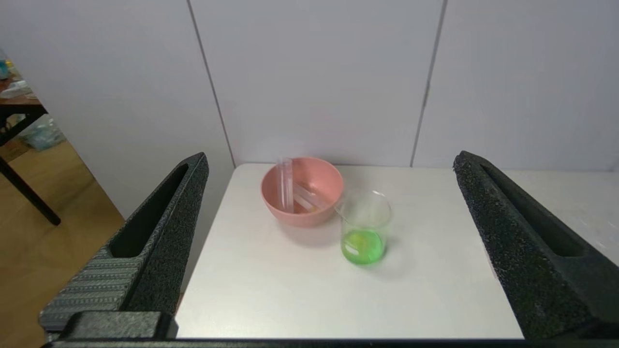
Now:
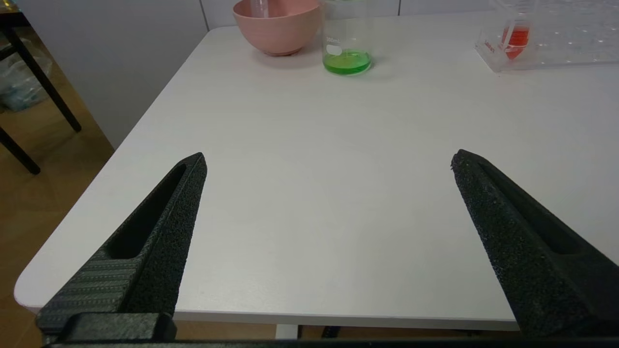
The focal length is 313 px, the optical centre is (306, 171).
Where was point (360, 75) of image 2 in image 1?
[374, 266]
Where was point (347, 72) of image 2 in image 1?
[362, 263]
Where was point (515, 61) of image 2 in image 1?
hidden
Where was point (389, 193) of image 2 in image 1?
out of view
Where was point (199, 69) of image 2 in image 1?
[231, 235]
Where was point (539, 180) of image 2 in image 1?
out of view
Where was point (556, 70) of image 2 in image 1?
hidden
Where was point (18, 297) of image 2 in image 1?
out of view
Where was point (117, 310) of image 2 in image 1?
on the gripper
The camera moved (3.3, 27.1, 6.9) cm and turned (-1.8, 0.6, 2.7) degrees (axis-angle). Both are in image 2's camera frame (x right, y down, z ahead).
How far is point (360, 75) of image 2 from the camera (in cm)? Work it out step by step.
Same point in image 1: (374, 266)
Lens distortion: small
Corrected for the turn = (374, 266) rotated by (1.8, -0.6, -2.7) degrees = (374, 252)
Shift in y = 252 - 75 = 177 px
Pixels from centre = 252 - 171 = 81 px
Depth = (focal length · move down - pixels from centre · move ahead) / shift = (313 · 27.1 - 81 · 6.9) / 177 = (8482.3 - 558.9) / 177 = 7923.4 / 177 = 44.8 cm
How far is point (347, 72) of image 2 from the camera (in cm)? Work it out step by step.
Same point in image 1: (362, 263)
Lens distortion: small
Corrected for the turn = (362, 263) rotated by (1.8, -0.6, -2.7) degrees = (362, 250)
Shift in y = 250 - 72 = 178 px
Pixels from centre = 250 - 171 = 79 px
Depth = (focal length · move down - pixels from centre · move ahead) / shift = (313 · 27.1 - 79 · 6.9) / 178 = (8482.3 - 545.1) / 178 = 7937.2 / 178 = 44.6 cm
